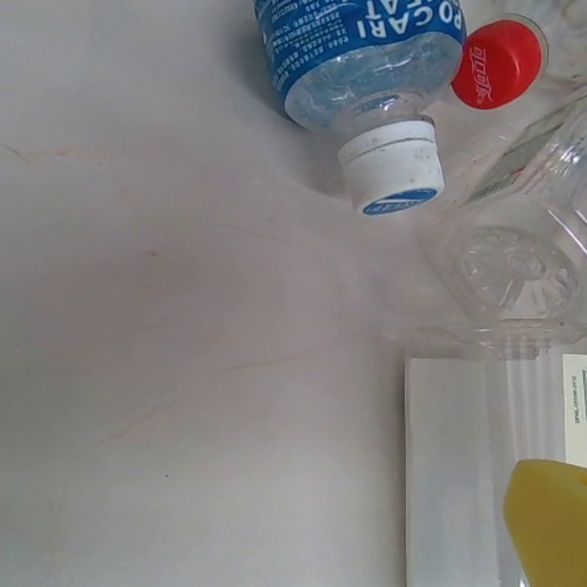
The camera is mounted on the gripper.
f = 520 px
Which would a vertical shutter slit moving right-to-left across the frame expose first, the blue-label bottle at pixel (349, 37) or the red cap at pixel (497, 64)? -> The red cap
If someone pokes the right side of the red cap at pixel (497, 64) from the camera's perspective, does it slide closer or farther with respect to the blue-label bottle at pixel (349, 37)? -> Closer
